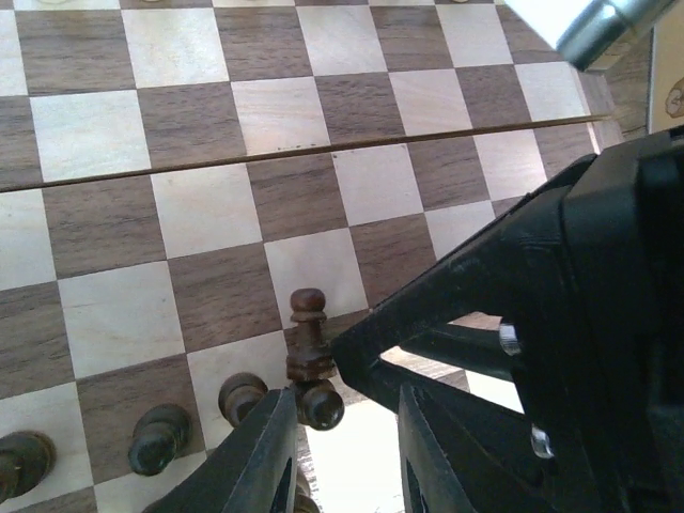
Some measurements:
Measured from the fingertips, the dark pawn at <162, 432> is 5 cm away.
